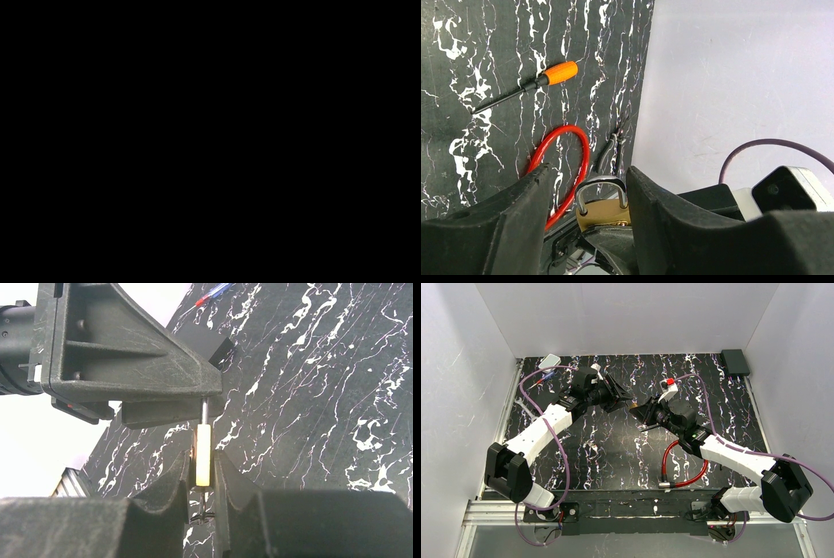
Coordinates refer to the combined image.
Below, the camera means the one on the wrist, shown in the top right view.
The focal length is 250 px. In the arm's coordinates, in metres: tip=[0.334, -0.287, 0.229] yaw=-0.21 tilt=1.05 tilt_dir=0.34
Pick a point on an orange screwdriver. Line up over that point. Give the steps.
Orange screwdriver: pixel (527, 88)
Going straight down, the gripper lands at: (422, 111)
Gap right in the image ~ 0.134 m
Gap up in the image ~ 0.003 m
Image right, in the arm's axes = (cos(yaw), sin(yaw)) = (cos(-0.21), sin(-0.21)) = (0.978, -0.208)
Image up, in the arm's axes = (-sin(yaw), cos(yaw)) = (0.208, 0.978)
Move = gap right * image right + gap up * image up = 0.134 * (0.978, -0.208) + 0.003 * (0.208, 0.978) = (0.132, -0.025) m
New position = tip + move = (0.334, -0.287) + (0.132, -0.025) = (0.466, -0.312) m
Distance to move = sqrt(0.132**2 + (-0.025)**2) = 0.134 m
Lined up before the move (within 0.02 m)? 0.134 >= 0.02, so no
